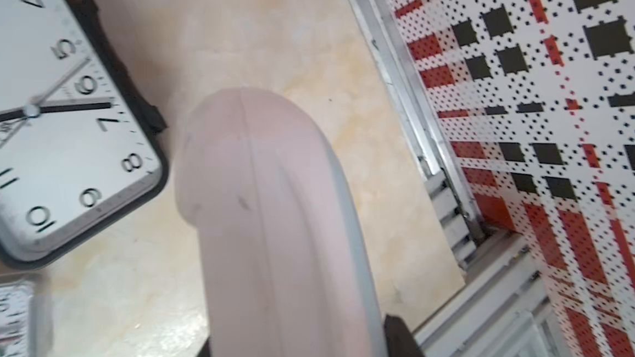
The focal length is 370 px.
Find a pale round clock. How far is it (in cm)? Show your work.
Position in the image: (279, 243)
Endpoints: (205, 292), (371, 275)
Size in the image = √((371 - 205)² + (292 - 275)²) = 167 px
Actual size ≈ 3.3 cm
Depth = focal length · actual size / size in the image = 370 · 3.3 / 167 = 7.3 cm
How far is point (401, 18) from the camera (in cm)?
35.8
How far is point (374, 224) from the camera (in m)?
0.323
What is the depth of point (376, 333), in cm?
7.2
